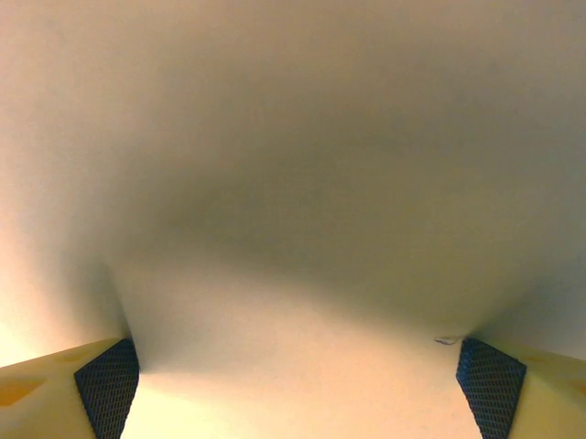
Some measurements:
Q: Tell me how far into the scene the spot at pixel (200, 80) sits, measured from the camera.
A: ~6.7 centimeters
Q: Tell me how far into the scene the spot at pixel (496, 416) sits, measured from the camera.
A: ~7.8 centimeters
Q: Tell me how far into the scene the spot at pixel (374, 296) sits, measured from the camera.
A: ~8.6 centimeters
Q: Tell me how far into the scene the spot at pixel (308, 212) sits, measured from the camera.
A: ~7.7 centimeters
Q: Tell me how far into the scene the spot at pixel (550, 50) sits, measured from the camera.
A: ~6.3 centimeters
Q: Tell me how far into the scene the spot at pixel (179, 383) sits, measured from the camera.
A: ~9.9 centimeters
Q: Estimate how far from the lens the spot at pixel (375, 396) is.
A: ~10.0 centimeters
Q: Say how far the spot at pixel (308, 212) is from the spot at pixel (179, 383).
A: ~6.2 centimeters
